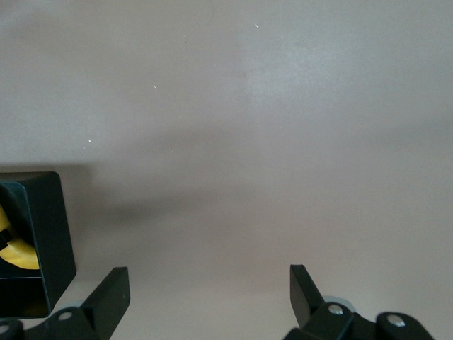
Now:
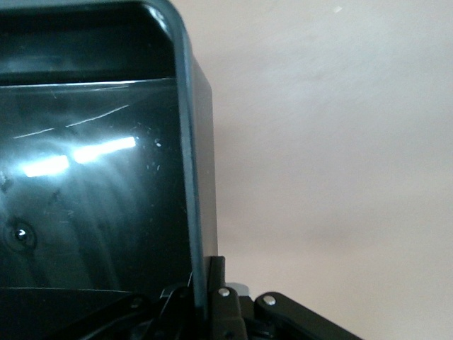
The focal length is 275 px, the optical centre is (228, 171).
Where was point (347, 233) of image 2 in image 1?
[269, 194]
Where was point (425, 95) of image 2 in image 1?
[324, 90]
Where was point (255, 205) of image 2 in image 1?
[199, 170]
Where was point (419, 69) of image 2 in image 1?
[319, 70]
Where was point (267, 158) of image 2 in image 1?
[207, 133]
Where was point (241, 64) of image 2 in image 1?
[187, 62]
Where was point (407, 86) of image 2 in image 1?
[310, 83]
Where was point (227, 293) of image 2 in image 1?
on the gripper
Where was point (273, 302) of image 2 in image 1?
on the gripper
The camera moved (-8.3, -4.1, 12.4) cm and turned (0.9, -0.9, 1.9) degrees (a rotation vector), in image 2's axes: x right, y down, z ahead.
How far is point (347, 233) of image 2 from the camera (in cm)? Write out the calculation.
Same point in image 1: (269, 194)
Lens distortion: small
With the camera's turn undone = (269, 194) rotated by (-0.9, 0.9, -1.9) degrees = (274, 197)
Parallax in x = 274 - 347 = -73 px
Pixels from centre = 274 - 228 = 46 px
Depth = (focal length * move right - pixels from centre * move ahead) / parallax = (275 * (-8.3) - 46 * 12.4) / (-73) = (-2282.5 - 570.4) / (-73) = -2852.9 / (-73) = 39.1 cm
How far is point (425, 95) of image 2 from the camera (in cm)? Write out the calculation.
Same point in image 1: (324, 90)
Lens distortion: small
With the camera's turn undone = (324, 90) rotated by (-0.9, 0.9, -1.9) degrees = (326, 91)
Parallax in x = 326 - 425 = -99 px
Pixels from centre = 326 - 228 = 98 px
Depth = (focal length * move right - pixels from centre * move ahead) / parallax = (275 * (-8.3) - 98 * 12.4) / (-99) = (-2282.5 - 1215.2) / (-99) = -3497.7 / (-99) = 35.3 cm
